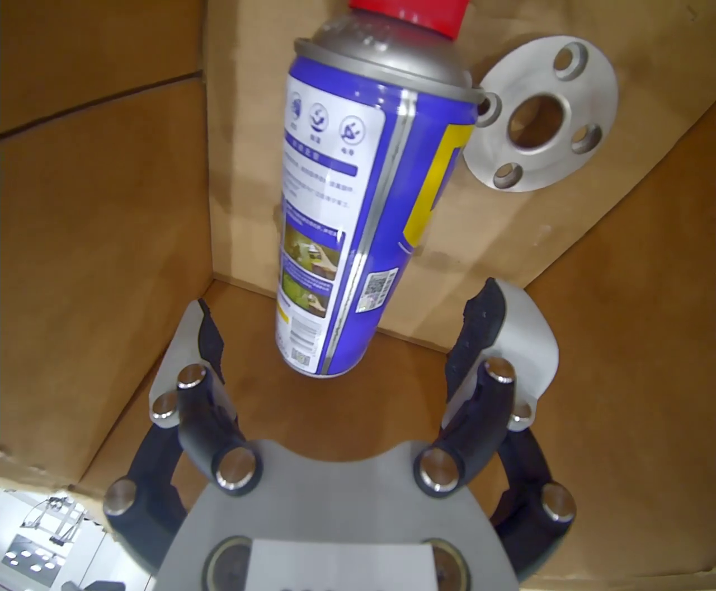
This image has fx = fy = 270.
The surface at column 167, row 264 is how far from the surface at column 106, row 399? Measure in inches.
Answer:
In the real scene, the surface at column 106, row 399 and the surface at column 167, row 264 are separated by 2.8 inches, point to point.
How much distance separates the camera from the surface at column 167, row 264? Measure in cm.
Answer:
The surface at column 167, row 264 sits 14.3 centimeters from the camera.
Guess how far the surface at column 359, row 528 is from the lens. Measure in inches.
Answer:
The distance between the lens and the surface at column 359, row 528 is 1.9 inches.
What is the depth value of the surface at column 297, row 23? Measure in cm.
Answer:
In this image, the depth of the surface at column 297, row 23 is roughly 10.0 centimeters.
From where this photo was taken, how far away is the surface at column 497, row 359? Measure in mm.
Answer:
Measured from the camera, the surface at column 497, row 359 is 76 millimeters away.
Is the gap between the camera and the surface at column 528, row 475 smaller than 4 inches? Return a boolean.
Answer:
true
